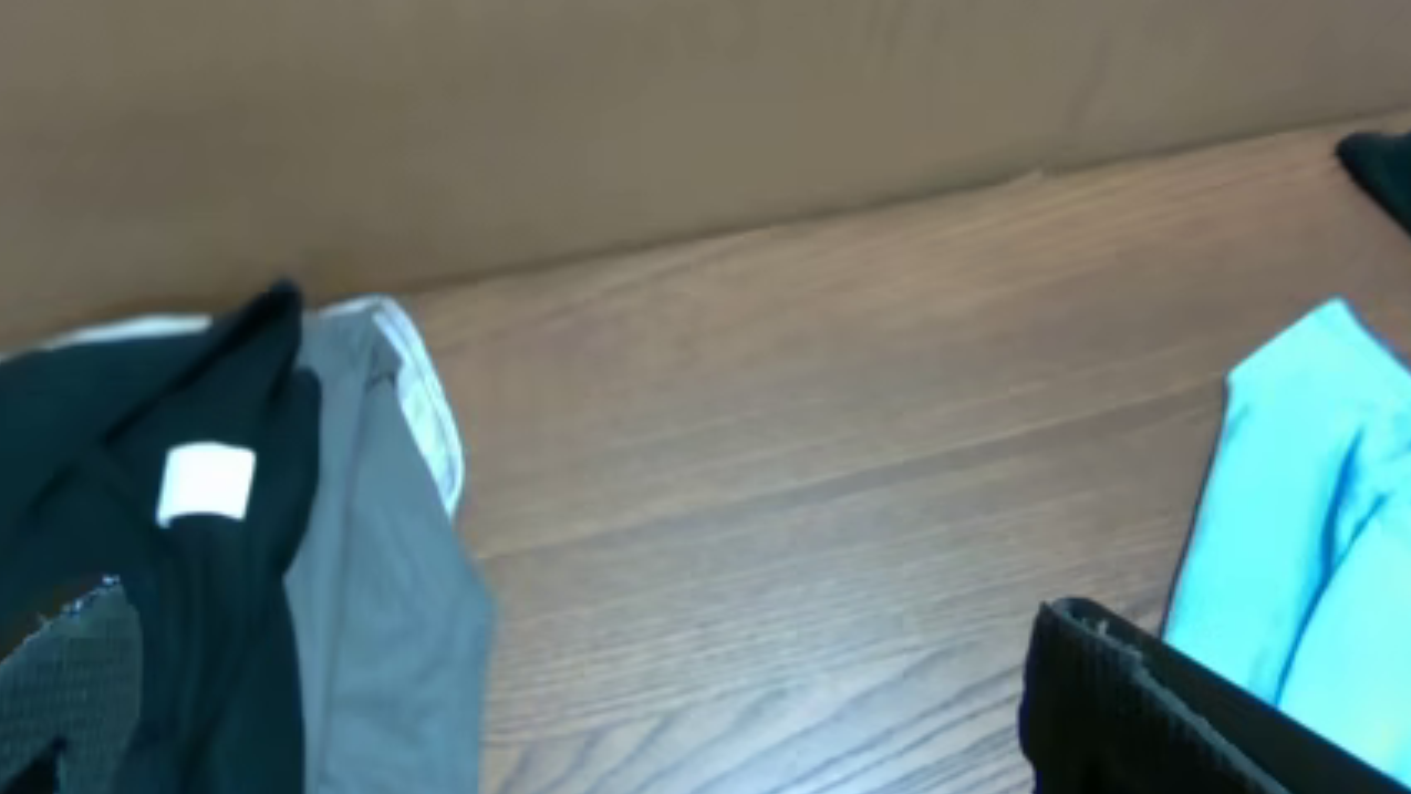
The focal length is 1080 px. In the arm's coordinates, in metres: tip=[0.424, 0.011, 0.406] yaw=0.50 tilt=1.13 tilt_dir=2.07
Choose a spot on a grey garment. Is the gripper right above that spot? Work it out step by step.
Grey garment: at (390, 596)
Spot straight below the gripper: below the image
Offset right in the image: about -0.077 m
Offset up in the image: about 0.128 m
Image right, in the arm's axes = (cos(yaw), sin(yaw)) = (cos(0.50), sin(0.50)) = (0.878, 0.479)
Image up, in the arm's axes = (-sin(yaw), cos(yaw)) = (-0.479, 0.878)
Move = offset right * image right + offset up * image up = -0.077 * (0.878, 0.479) + 0.128 * (-0.479, 0.878) = (-0.129, 0.076) m
Goal = tip + move = (0.424, 0.011) + (-0.129, 0.076) = (0.295, 0.087) m
Length of the move = sqrt((-0.129)^2 + 0.076^2) = 0.150 m
Lined up (within 0.02 m)? 0.150 >= 0.02, so no
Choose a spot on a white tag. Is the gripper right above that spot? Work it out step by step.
White tag: at (204, 466)
Spot straight below the gripper: below the image
Offset right in the image: about -0.135 m
Offset up in the image: about 0.145 m
Image right, in the arm's axes = (cos(yaw), sin(yaw)) = (cos(0.50), sin(0.50)) = (0.878, 0.479)
Image up, in the arm's axes = (-sin(yaw), cos(yaw)) = (-0.479, 0.878)
Move = offset right * image right + offset up * image up = -0.135 * (0.878, 0.479) + 0.145 * (-0.479, 0.878) = (-0.188, 0.063) m
Goal = tip + move = (0.424, 0.011) + (-0.188, 0.063) = (0.236, 0.074) m
Length of the move = sqrt((-0.188)^2 + 0.063^2) = 0.198 m
Lined up (within 0.02 m)? 0.198 >= 0.02, so no
